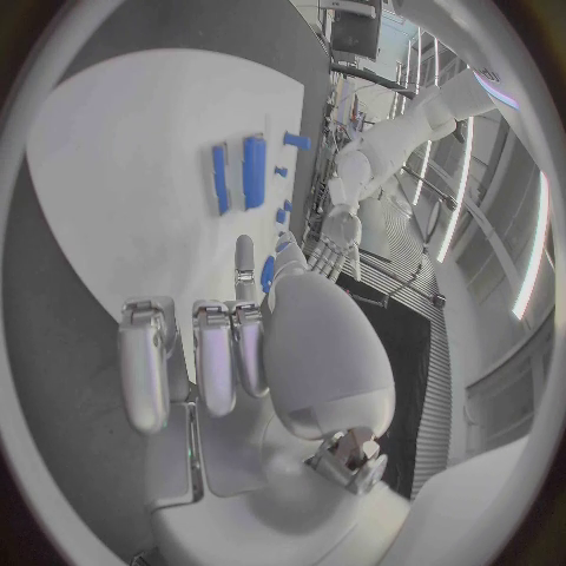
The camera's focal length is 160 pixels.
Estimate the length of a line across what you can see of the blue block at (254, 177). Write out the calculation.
Physical size: about 6.4 cm
Opposite edges: (254, 137), (254, 206)
Size in pixels = 206 - 137 = 69 px
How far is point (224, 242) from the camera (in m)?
0.181
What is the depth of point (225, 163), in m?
0.131
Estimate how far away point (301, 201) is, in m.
0.551
